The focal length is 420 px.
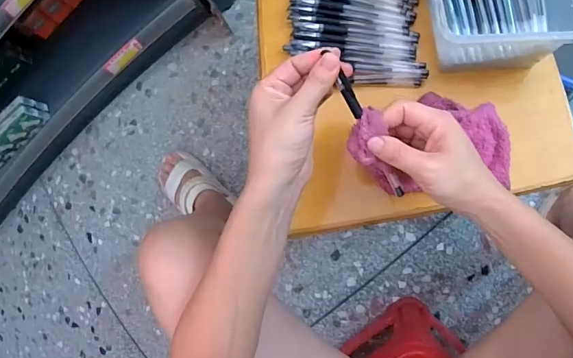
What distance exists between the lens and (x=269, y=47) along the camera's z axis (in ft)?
1.605

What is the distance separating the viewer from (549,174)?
41.2 cm

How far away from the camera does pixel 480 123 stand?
411mm

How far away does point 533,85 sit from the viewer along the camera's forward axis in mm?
430

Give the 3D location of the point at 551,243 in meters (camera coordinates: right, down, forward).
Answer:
(0.219, 0.059, 0.300)

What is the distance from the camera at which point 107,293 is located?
0.916 m

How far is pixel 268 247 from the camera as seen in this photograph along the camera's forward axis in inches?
13.77

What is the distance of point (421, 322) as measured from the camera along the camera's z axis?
0.702 metres

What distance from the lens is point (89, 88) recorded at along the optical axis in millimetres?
817

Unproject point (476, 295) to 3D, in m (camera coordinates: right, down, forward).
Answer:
(0.377, 0.246, 0.773)

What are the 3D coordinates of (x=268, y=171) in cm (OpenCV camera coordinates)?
(-1.4, -0.6, 32.6)

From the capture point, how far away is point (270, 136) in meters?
0.324
